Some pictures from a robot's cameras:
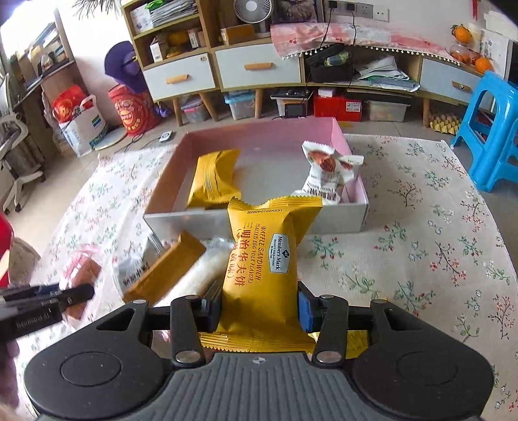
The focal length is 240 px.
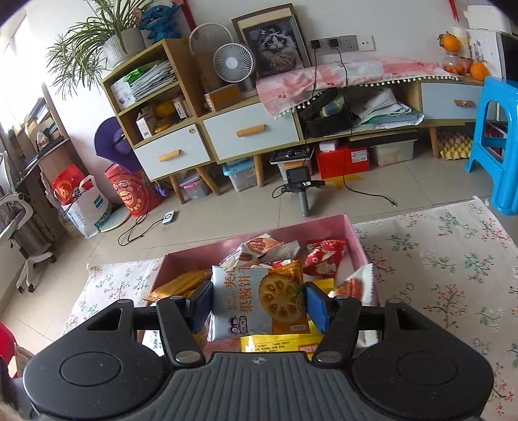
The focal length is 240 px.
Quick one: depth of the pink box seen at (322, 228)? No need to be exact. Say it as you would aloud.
twenty-nine centimetres
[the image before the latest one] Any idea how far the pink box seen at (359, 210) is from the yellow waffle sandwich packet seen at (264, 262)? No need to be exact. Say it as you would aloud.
fifteen centimetres
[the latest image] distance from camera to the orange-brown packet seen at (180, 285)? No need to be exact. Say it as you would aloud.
twenty-seven centimetres
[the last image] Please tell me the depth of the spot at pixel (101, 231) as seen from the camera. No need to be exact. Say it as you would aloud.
one hundred forty-one centimetres
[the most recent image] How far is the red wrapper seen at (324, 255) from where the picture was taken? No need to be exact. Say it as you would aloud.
twenty-five centimetres
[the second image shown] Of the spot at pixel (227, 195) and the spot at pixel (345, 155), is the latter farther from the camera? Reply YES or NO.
NO
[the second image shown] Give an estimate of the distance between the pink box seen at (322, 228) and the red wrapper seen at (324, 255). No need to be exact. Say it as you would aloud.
five centimetres
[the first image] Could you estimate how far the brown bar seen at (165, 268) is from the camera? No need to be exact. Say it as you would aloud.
twenty-three centimetres
